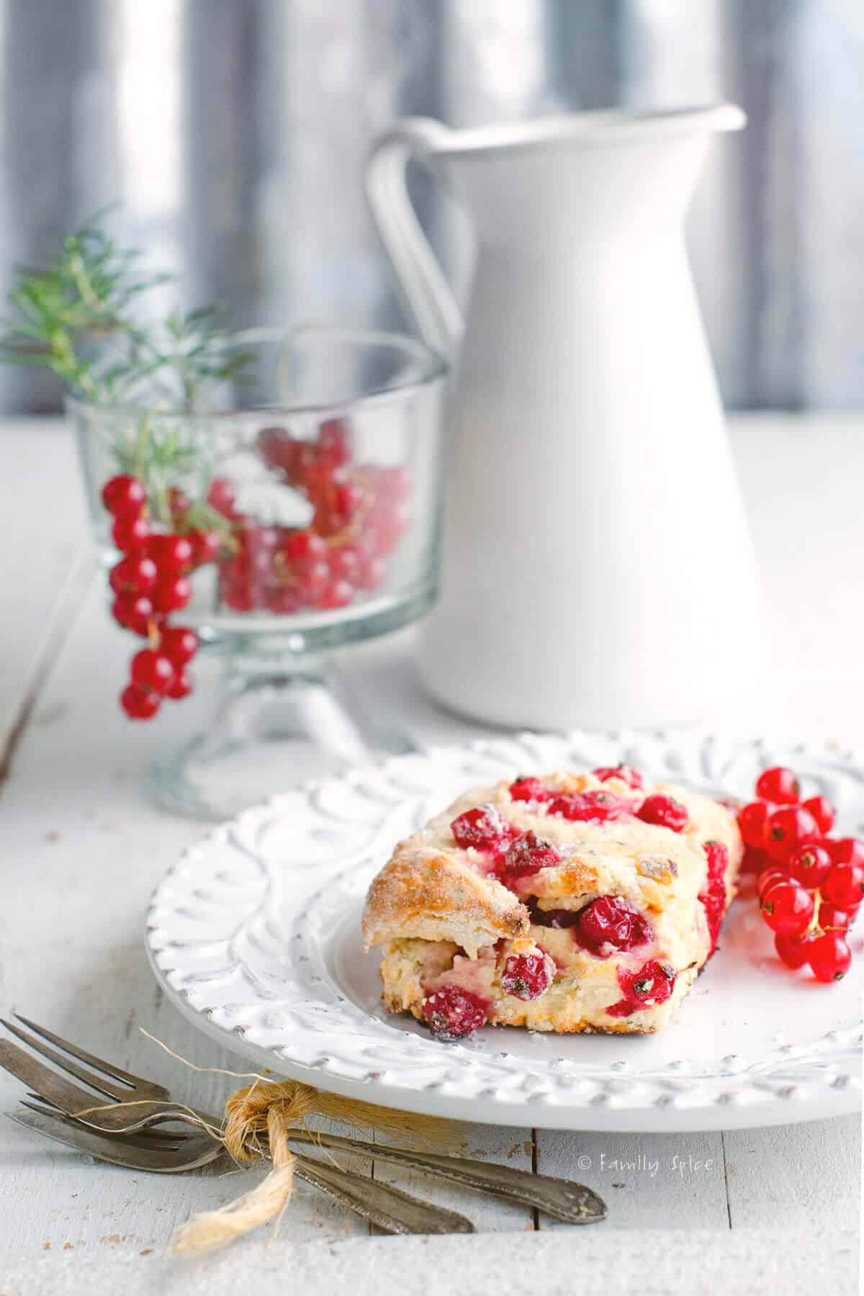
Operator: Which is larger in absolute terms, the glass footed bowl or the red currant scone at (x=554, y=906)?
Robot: The glass footed bowl.
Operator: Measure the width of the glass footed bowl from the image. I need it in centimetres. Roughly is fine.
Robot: Roughly 11cm.
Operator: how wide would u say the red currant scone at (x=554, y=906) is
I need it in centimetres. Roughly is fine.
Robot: Roughly 6cm.
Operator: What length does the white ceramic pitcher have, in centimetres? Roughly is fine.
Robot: Roughly 19cm.
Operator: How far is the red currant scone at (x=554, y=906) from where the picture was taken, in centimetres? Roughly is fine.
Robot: Roughly 57cm.
